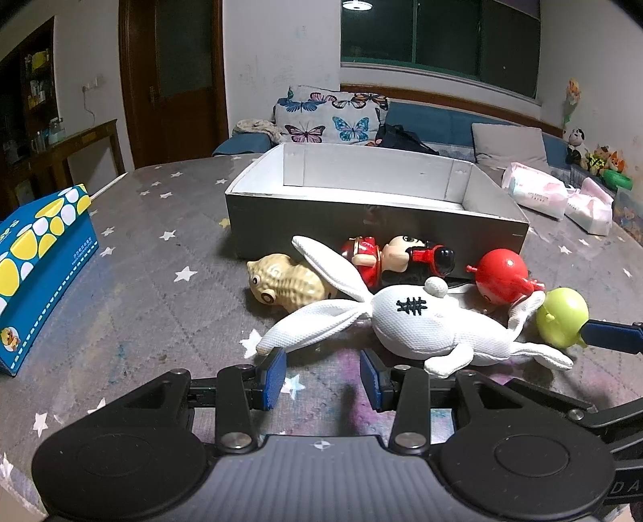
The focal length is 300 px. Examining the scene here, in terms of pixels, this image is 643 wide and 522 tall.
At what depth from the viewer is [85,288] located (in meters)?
0.253

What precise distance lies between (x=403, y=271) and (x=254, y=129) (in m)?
1.519

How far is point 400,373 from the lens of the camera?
0.105 m

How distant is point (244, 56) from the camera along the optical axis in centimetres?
151.4

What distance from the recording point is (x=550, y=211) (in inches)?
15.43

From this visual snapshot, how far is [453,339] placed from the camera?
0.171 m

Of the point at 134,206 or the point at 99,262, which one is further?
the point at 134,206

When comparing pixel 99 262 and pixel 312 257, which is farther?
pixel 99 262

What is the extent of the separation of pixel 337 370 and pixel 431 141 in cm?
195.4

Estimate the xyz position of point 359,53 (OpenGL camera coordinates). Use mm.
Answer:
(299, 1956, -1977)

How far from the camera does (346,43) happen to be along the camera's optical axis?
75.39 inches

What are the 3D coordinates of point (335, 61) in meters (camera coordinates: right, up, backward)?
(0.076, 1.465, -1.576)

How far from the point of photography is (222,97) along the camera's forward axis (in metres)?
1.684

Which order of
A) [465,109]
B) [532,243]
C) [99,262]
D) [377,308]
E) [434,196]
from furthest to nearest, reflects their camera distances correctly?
[465,109] > [434,196] > [532,243] > [99,262] > [377,308]

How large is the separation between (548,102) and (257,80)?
2.639 metres

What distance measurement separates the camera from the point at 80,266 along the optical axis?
0.911 ft

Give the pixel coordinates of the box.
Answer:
[373,200]

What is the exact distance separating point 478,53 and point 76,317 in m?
3.199

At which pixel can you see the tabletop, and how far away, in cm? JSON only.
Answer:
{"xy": [160, 281], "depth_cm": 26.2}

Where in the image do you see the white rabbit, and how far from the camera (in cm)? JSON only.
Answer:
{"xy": [418, 325], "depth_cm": 16.9}
